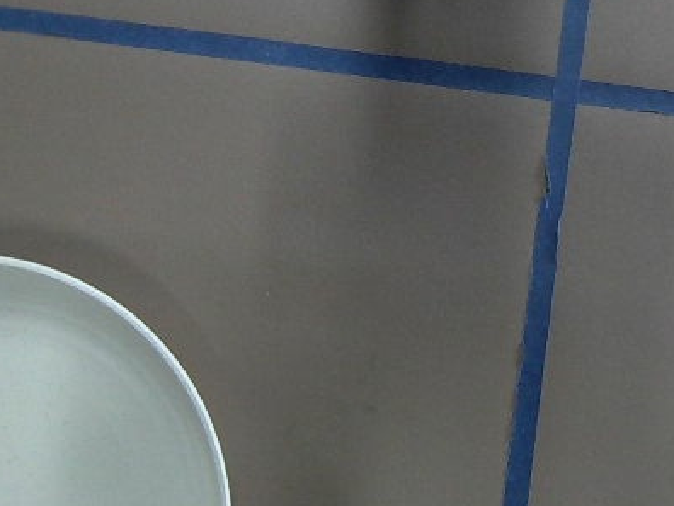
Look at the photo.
the spot at pixel x=657, y=336 distance to camera	307 mm
the spot at pixel x=33, y=138 distance to camera	337 mm
the spot at pixel x=111, y=389 distance to camera	325 mm
the spot at pixel x=234, y=34 distance to camera	328 mm
